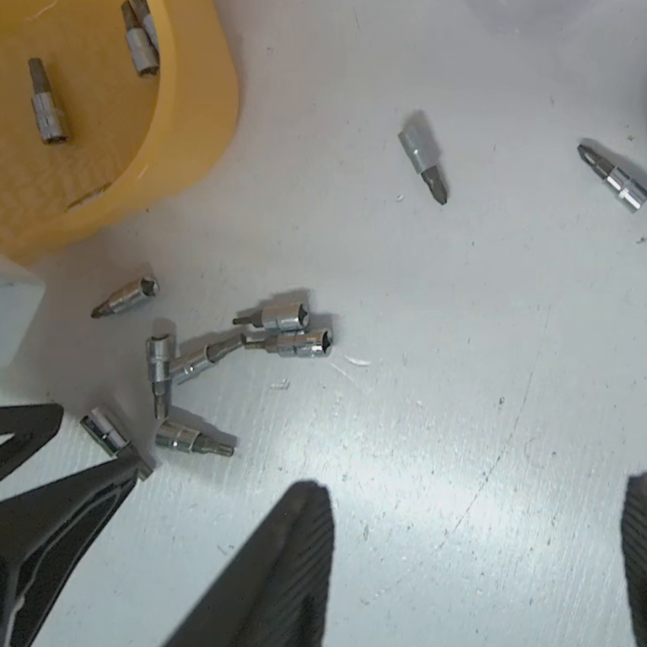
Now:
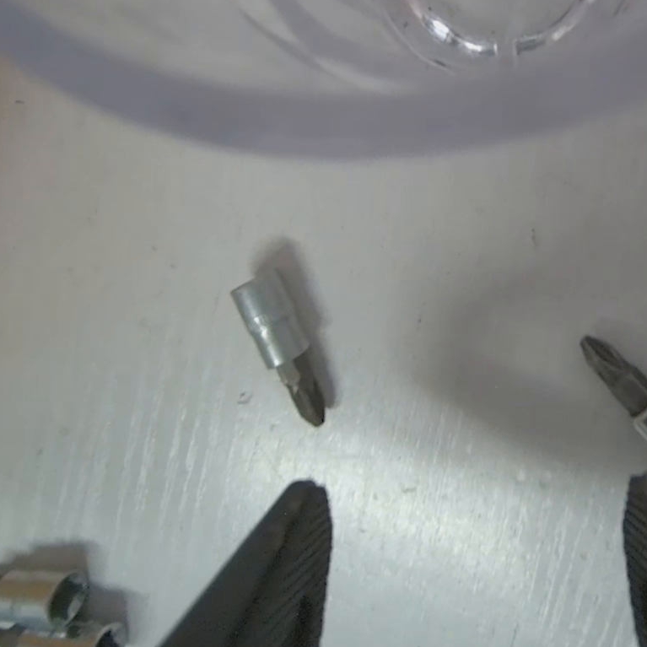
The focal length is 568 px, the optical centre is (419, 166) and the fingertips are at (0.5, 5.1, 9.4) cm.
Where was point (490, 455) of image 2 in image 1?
[533, 212]
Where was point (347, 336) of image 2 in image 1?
[453, 159]
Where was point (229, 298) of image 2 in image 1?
[395, 139]
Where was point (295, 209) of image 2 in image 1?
[427, 94]
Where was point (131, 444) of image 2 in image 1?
[334, 231]
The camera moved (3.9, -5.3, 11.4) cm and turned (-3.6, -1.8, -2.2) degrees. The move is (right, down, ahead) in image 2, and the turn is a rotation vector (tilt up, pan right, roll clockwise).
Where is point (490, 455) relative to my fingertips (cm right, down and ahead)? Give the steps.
Match in image 1: (533, 212)
Lens distortion: small
With the camera's turn undone = (533, 212) rotated by (3.6, 1.8, 2.2) degrees = (550, 181)
Shift in y = 181 - 455 = -274 px
Pixels from centre = 181 - 166 = 15 px
Depth = (focal length * move down - pixels from centre * move ahead) / shift = (568 * (-5.3) - 15 * 11.4) / (-274) = (-3010.4 - 171) / (-274) = -3181.4 / (-274) = 11.6 cm
Right of the camera ~ 1.4 cm
Down from the camera ~ 5.5 cm
Offset = (right, down, depth) - fingertips = (1.4, 5.5, 11.6) - (0.5, 5.1, 9.4) = (0.9, 0.4, 2.2) cm
Is that point where the fingertips would close? no
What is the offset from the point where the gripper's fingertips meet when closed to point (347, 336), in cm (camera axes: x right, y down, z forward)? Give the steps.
Match in image 1: (453, 159)
Lens distortion: small
With the camera's turn undone = (453, 159) rotated by (3.6, 1.8, 2.2) degrees = (472, 125)
Shift in y = 125 - 336 = -211 px
Pixels from centre = 125 - 166 = -41 px
Depth = (focal length * move down - pixels from centre * move ahead) / shift = (568 * (-5.3) - (-41) * 11.4) / (-211) = (-3010.4 - (-467.4)) / (-211) = -2543 / (-211) = 12.1 cm
Right of the camera ~ -1.5 cm
Down from the camera ~ 3.4 cm
Offset = (right, down, depth) - fingertips = (-1.5, 3.4, 12.1) - (0.5, 5.1, 9.4) = (-2.0, -1.7, 2.7) cm
Is that point where the fingertips would close? no
